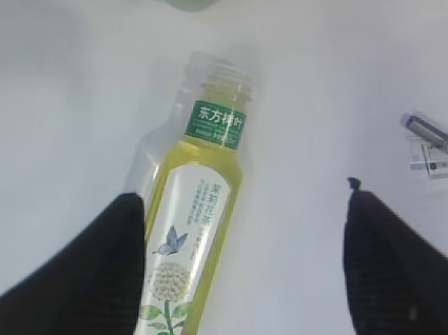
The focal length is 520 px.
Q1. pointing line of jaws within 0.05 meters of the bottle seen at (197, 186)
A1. no

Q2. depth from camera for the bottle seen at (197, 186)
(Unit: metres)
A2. approximately 0.352 meters

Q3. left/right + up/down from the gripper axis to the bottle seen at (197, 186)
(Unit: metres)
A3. left: 0.030 meters, then down: 0.113 meters

